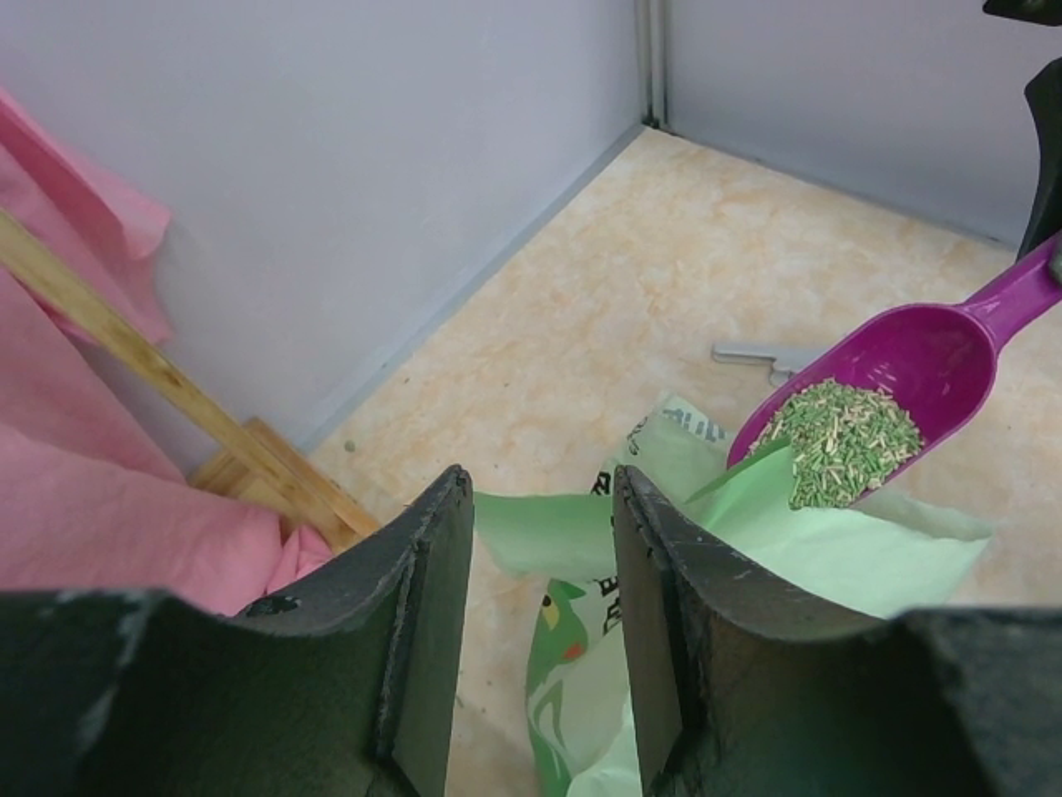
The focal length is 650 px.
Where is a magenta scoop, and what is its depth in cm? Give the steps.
Location: (931, 356)
Opposite edges: (873, 319), (952, 432)
Size in the image = √((952 - 873)² + (432 - 319)²) = 138 px
Actual size ≈ 5.7 cm
Depth = focal length × actual size / size in the image = 650 × 5.7 / 138 = 26.8 cm
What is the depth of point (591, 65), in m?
0.728
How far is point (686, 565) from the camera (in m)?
0.088
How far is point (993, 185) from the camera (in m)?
0.639
